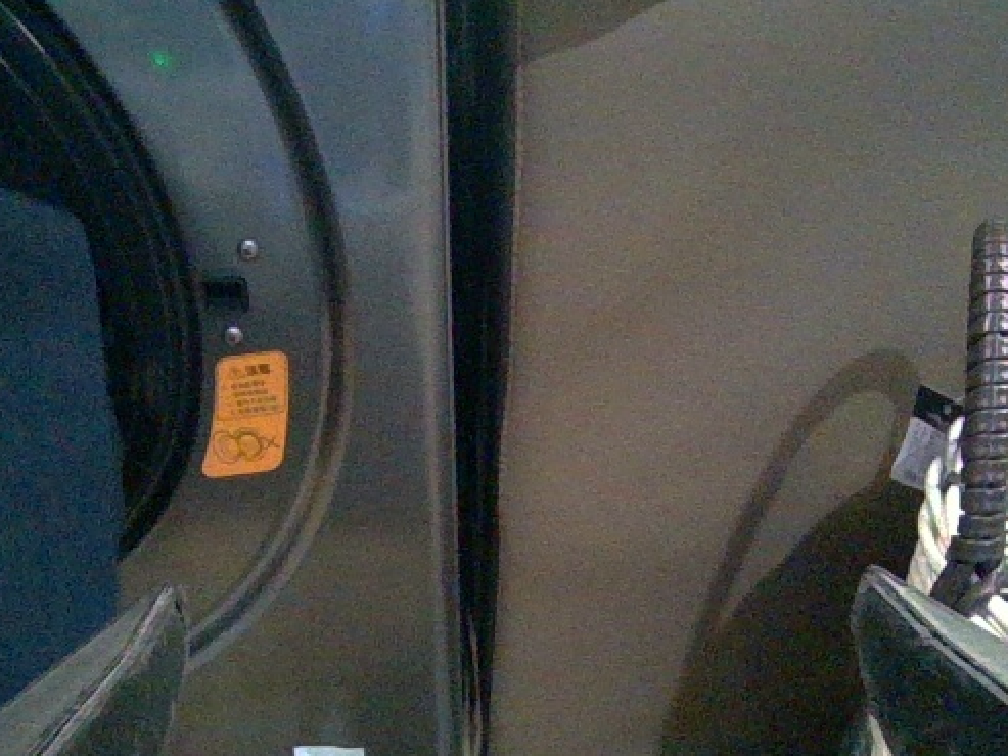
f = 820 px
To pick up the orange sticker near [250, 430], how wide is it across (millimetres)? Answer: 30 mm
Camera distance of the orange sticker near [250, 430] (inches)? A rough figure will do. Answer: Close to 14 in.
